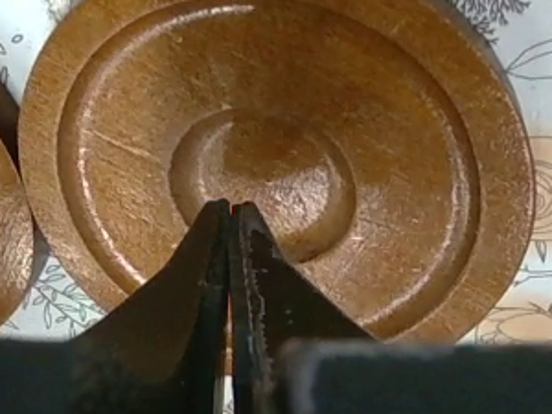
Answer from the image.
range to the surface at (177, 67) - 142 mm.
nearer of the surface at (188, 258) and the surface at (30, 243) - The surface at (188, 258).
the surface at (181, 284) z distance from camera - 96 mm.
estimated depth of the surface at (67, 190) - 162 mm.
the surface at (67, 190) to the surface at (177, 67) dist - 42 mm.
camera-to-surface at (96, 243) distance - 170 mm.
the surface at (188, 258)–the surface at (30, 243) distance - 82 mm.
